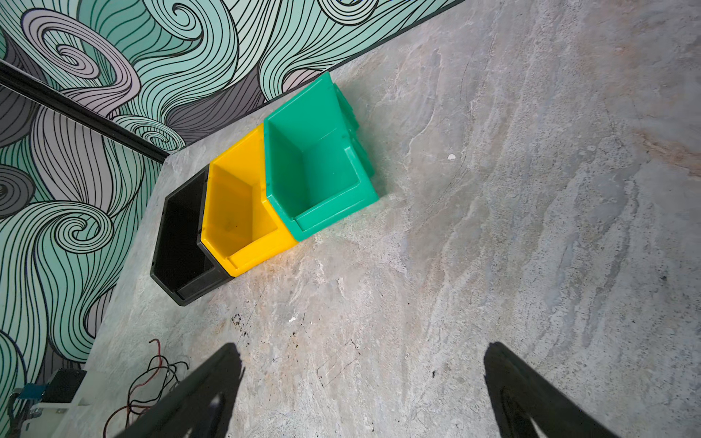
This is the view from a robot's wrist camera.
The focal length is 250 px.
[request] Which vertical edge of the picture, right or left, is furthest from the yellow bin at (237, 198)?
A. left
B. right
[reply] B
[request] Counting pixel columns from the left edge, does the yellow bin at (237, 198) come before the middle column?
A. no
B. yes
[reply] B
[request] Want the black bin at (188, 272) farther from the image centre? Push it from which side, right or left?
A. left
B. right
[reply] B
